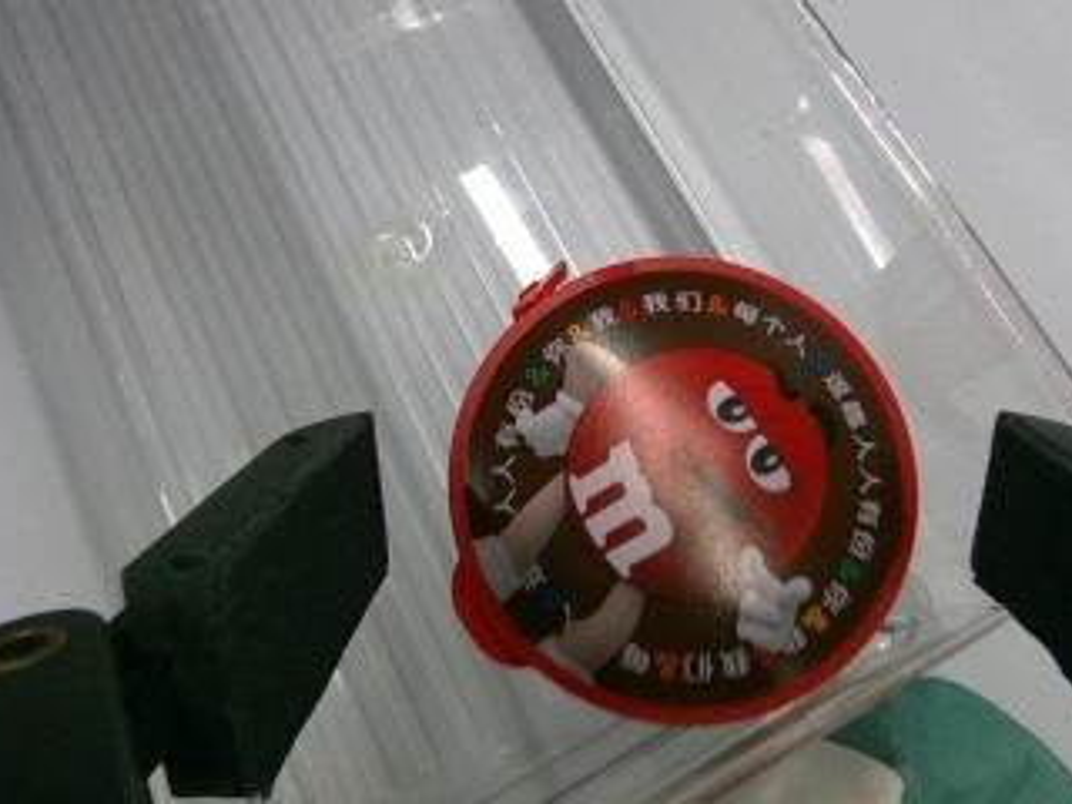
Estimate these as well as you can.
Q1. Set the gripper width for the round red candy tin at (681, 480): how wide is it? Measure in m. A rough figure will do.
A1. 0.06 metres

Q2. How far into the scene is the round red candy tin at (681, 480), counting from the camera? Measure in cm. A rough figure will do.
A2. 10 centimetres

